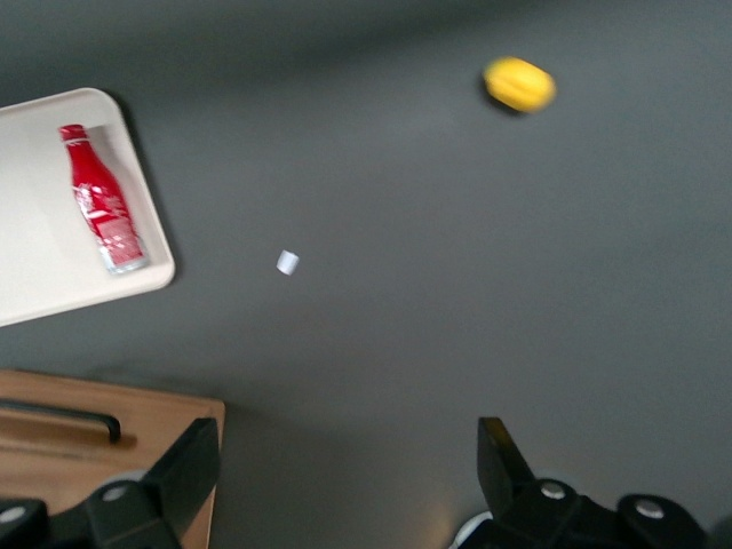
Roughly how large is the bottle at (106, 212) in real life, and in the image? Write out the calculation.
Real size: about 19.3 cm
Opposite edges: (65, 126), (133, 268)
Size in the image = sqrt((133 - 65)^2 + (268 - 126)^2) = 157 px
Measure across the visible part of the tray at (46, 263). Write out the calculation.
Real size: about 27.2 cm
Opposite edges: (40, 98), (90, 304)
Size in the image = sqrt((90 - 40)^2 + (304 - 98)^2) = 212 px
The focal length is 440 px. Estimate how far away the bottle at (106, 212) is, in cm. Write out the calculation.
Depth = focal length * real size / size in the image = 440 * 19.3 / 157 = 54.1 cm
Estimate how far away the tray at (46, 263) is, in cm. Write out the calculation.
Depth = focal length * real size / size in the image = 440 * 27.2 / 212 = 56.5 cm
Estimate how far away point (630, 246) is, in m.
0.635
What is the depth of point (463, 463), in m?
0.704
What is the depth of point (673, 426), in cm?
70.9
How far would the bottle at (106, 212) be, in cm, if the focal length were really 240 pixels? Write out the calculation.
Depth = focal length * real size / size in the image = 240 * 19.3 / 157 = 29.5 cm
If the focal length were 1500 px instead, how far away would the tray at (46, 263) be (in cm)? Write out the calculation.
Depth = focal length * real size / size in the image = 1500 * 27.2 / 212 = 192.5 cm
